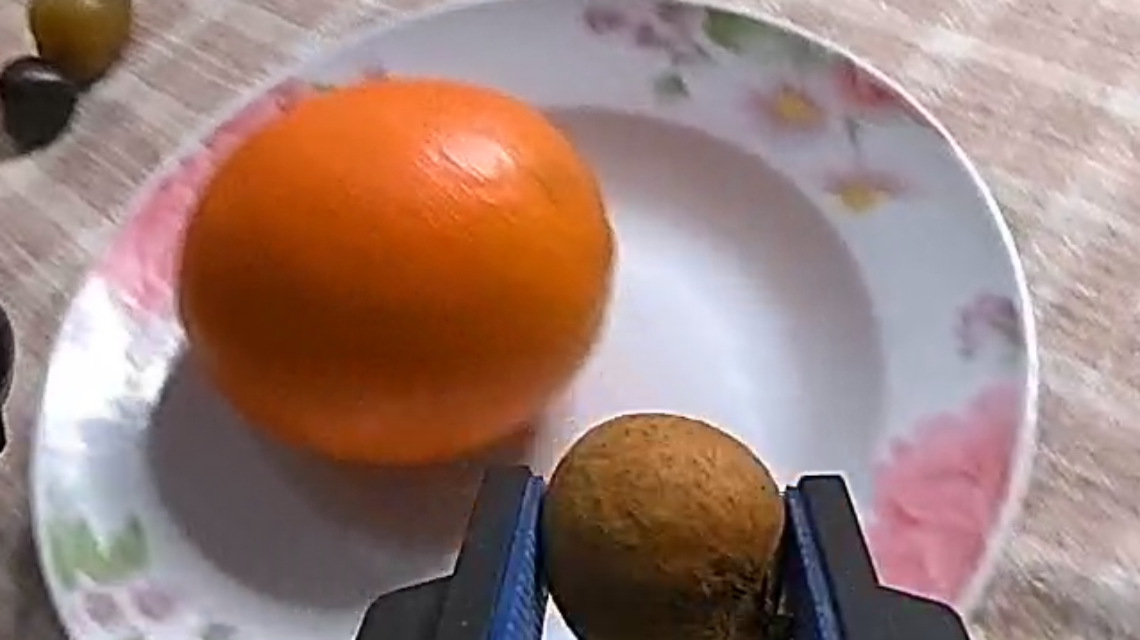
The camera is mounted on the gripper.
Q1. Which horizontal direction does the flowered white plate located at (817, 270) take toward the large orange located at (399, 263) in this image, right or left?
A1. Left.

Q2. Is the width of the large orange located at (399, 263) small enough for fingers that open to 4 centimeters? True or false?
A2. False.

